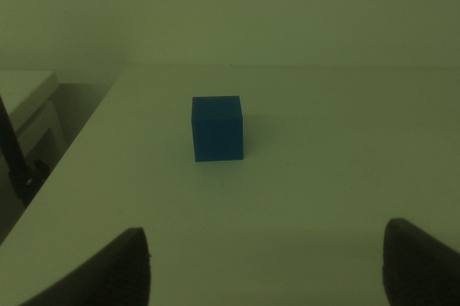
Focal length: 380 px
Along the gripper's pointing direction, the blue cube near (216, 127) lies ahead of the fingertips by 26.2 cm.
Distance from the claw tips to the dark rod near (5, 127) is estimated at 42.6 cm.
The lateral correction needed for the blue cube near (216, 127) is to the left.
